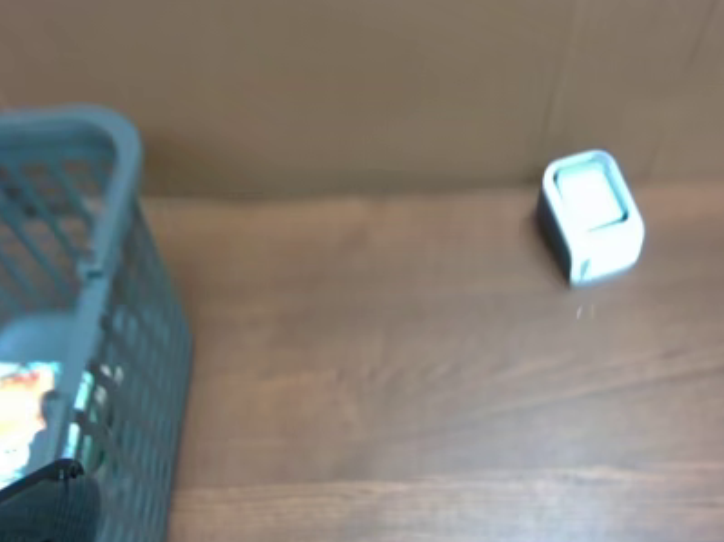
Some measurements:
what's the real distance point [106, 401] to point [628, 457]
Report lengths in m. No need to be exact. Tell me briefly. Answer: The distance separating point [106, 401] and point [628, 457] is roughly 0.47 meters.
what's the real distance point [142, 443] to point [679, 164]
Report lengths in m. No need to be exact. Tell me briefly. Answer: The distance separating point [142, 443] and point [679, 164] is roughly 0.70 meters.
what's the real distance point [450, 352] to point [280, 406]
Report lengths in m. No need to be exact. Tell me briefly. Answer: The distance separating point [450, 352] and point [280, 406] is roughly 0.19 meters.
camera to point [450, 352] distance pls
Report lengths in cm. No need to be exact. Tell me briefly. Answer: Point [450, 352] appears at a camera distance of 65 centimeters.
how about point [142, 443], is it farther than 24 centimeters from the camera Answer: Yes
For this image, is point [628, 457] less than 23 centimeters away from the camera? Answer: No
